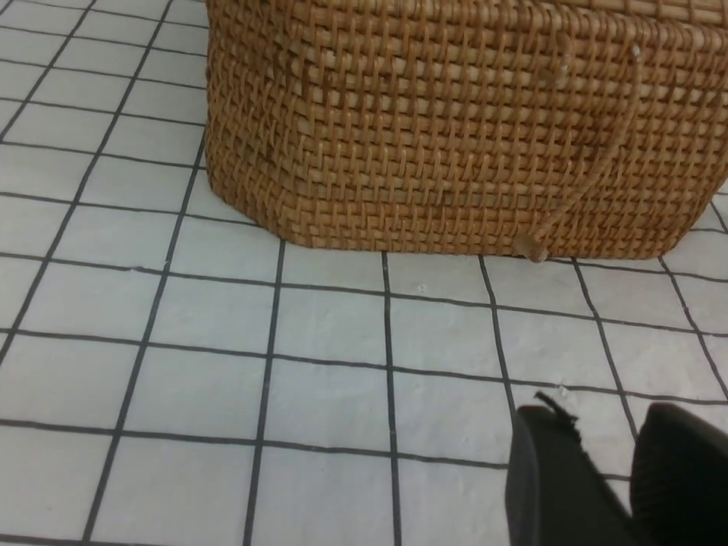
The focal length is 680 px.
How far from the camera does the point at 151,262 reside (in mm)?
287

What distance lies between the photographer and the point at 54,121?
0.346m

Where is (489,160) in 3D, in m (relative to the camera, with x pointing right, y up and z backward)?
(0.052, 0.047, -0.290)

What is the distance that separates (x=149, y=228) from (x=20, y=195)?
6.0cm

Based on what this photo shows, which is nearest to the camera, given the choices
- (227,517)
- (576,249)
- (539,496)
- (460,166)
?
(539,496)

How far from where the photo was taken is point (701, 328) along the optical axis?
319 millimetres

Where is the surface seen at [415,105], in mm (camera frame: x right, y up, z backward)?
(20, 65, -268)

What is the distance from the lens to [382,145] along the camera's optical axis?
0.911 feet

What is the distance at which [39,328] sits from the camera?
252mm

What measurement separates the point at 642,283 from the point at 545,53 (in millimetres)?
132

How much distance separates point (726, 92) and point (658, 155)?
3.4 centimetres

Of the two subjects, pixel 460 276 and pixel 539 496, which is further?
pixel 460 276

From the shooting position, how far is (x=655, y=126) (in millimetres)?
291

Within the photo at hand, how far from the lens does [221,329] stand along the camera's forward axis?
0.876ft

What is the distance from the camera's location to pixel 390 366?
0.269 meters

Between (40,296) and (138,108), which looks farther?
(138,108)

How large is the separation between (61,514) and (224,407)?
6.2cm

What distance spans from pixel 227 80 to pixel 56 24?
20.2 cm

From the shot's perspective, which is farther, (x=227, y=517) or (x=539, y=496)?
(x=227, y=517)

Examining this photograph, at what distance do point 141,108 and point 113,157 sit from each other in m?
0.048

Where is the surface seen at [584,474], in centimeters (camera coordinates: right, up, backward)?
(3.0, -2.7, -9.4)

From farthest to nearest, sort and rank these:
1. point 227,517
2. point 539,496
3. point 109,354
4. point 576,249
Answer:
point 576,249
point 109,354
point 227,517
point 539,496

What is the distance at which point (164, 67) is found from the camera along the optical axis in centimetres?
40.4
